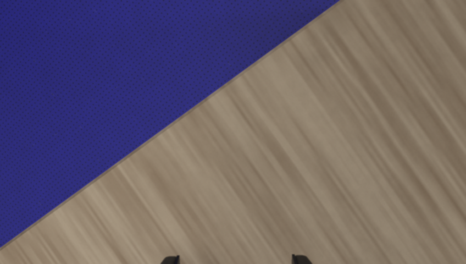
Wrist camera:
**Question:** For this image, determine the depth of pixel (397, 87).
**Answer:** Close to 0.175 meters.

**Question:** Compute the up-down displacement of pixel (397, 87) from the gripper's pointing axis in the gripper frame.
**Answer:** Nudge it 0.060 meters up.

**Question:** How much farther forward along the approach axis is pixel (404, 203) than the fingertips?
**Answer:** About 0.056 meters.

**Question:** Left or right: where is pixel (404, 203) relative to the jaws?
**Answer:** Pixel (404, 203)? right.

